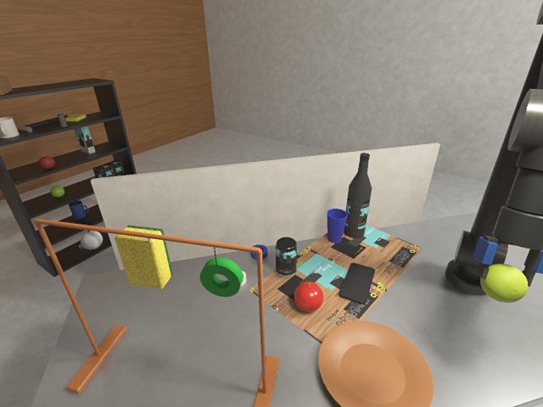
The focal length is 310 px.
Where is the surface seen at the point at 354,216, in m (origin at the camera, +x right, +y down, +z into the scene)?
(0.283, 0.045, 1.057)

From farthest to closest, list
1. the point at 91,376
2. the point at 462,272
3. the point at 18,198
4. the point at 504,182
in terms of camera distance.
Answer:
the point at 18,198
the point at 462,272
the point at 504,182
the point at 91,376

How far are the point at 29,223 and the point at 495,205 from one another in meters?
2.047

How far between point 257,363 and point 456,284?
601 millimetres

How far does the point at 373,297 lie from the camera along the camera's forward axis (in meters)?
0.857

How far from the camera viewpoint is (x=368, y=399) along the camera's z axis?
0.617 m

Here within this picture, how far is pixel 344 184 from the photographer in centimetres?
143.7

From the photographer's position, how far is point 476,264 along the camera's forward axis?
83.2 cm

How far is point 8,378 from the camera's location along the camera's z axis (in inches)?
51.08

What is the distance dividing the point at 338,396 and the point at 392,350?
0.180 metres

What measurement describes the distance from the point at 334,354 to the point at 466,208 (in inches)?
90.17

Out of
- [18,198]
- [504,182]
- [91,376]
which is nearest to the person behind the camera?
[91,376]

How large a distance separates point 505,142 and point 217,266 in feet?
2.368

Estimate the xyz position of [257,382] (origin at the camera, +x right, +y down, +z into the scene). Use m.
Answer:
(-0.030, 0.380, 0.654)

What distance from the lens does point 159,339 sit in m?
0.748

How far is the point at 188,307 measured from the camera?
834mm

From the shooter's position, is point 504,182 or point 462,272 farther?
point 462,272

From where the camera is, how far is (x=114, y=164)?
2.027 meters

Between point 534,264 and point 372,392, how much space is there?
0.384 meters

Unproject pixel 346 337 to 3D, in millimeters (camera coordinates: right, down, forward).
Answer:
(179, 318, 734)

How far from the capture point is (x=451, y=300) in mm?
844
